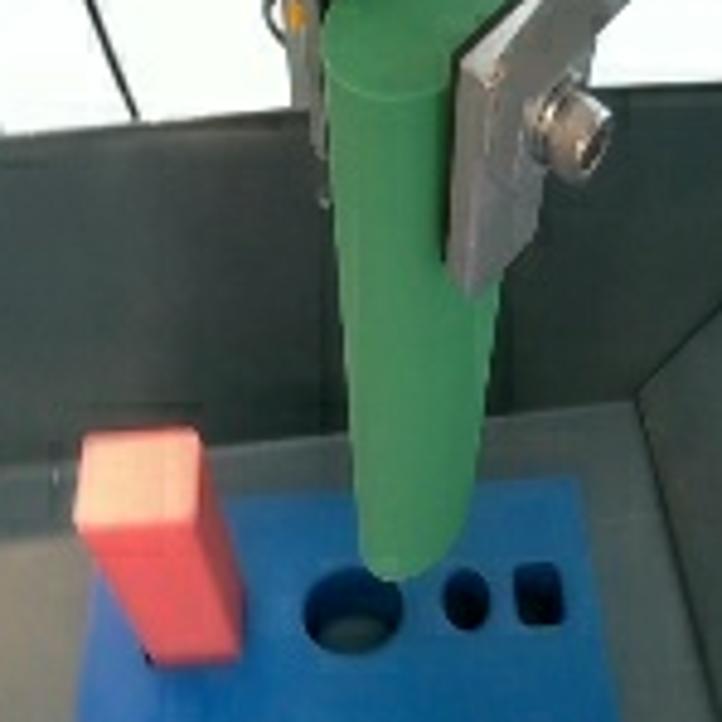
In this image, the depth of the surface at (x=273, y=588) is roughly 34.9 centimeters.
Measured in 3D, the distance from the surface at (x=273, y=588) to the surface at (x=511, y=220) is 24.9 centimeters.
Between the surface at (x=428, y=21) and the surface at (x=118, y=21), the distance is 33.0 centimeters.
The 3D distance between the surface at (x=486, y=583) and the surface at (x=99, y=428) comes to 22.1 centimeters.
The surface at (x=99, y=428) has a depth from the camera of 42.3 centimeters.
Along the camera's viewing axis, the surface at (x=118, y=21) is 40.5 centimeters out.
The camera is separated from the surface at (x=511, y=220) by 12.9 centimeters.
